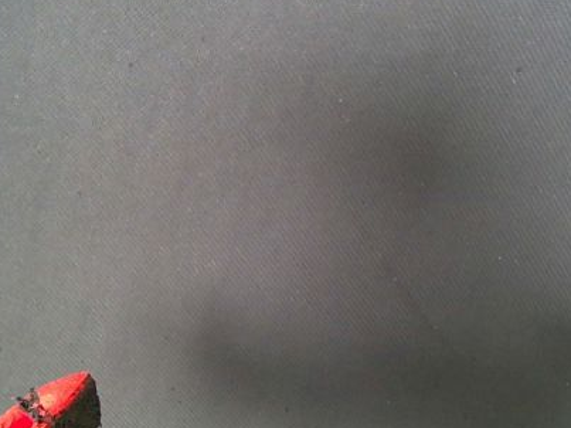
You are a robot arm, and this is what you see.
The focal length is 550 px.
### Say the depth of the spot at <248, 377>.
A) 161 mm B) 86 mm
A

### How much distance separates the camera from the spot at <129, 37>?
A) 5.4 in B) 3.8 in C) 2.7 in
A

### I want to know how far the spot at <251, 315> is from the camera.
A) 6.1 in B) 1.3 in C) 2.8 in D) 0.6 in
A

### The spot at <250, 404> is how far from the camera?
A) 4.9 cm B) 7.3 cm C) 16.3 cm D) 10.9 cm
C

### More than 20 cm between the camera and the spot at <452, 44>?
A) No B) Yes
A

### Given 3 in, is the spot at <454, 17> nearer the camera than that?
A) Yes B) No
B

